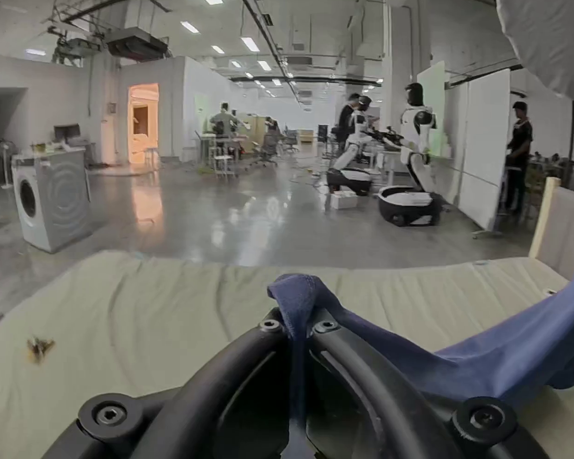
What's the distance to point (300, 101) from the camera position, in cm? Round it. Point (300, 101) has a depth from the camera of 674 cm.
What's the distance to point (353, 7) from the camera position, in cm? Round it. Point (353, 7) has a depth from the camera of 545 cm.
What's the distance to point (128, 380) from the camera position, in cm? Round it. Point (128, 380) has a depth from the camera of 44 cm.
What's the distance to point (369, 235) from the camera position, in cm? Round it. Point (369, 235) has a depth from the camera of 252 cm.
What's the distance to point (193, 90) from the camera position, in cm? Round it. Point (193, 90) has a depth from the camera of 617 cm.
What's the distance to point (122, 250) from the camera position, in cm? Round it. Point (122, 250) has a depth from the camera of 201 cm.
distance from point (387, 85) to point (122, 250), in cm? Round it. Measured point to point, point (387, 85) and point (122, 250) are 595 cm apart.
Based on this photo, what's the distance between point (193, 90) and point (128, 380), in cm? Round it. A string stretched from point (193, 90) to point (128, 380) would measure 735 cm.
